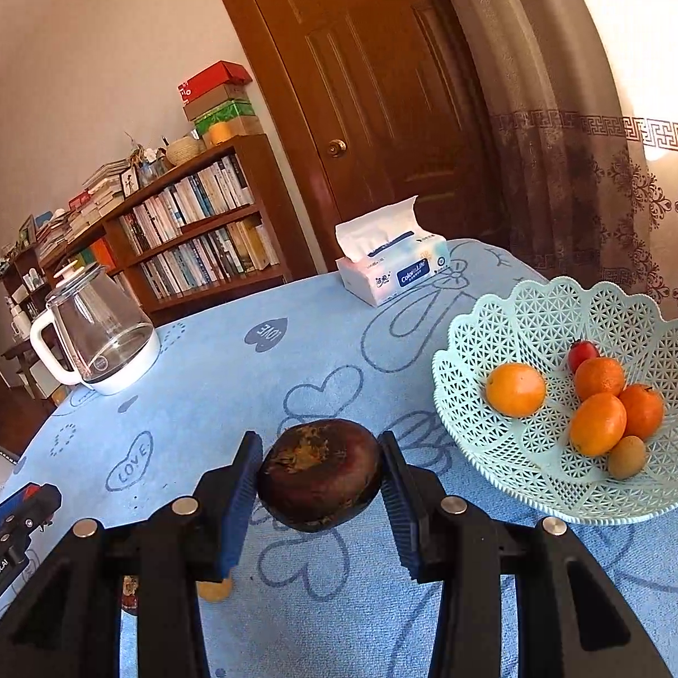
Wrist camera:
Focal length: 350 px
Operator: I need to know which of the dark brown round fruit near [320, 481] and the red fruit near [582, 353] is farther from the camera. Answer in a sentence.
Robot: Of the dark brown round fruit near [320, 481] and the red fruit near [582, 353], the more distant from the viewpoint is the red fruit.
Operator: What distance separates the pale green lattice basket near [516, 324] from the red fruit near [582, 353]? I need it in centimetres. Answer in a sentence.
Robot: The vector from the pale green lattice basket to the red fruit near [582, 353] has a length of 6.2 cm.
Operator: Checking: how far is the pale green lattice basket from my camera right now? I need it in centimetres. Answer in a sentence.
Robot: Looking through the camera, the pale green lattice basket is about 24.9 cm away.
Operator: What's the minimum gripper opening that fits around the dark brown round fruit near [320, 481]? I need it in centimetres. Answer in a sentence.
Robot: The span of the dark brown round fruit near [320, 481] from edge to edge is 4.0 cm.
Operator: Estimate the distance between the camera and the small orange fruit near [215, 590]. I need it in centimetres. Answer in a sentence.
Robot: The camera's distance to the small orange fruit near [215, 590] comes out to 17.0 cm.
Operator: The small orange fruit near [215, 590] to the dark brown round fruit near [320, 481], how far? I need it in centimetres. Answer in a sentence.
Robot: The Euclidean distance from the small orange fruit near [215, 590] to the dark brown round fruit near [320, 481] measures 14.7 cm.
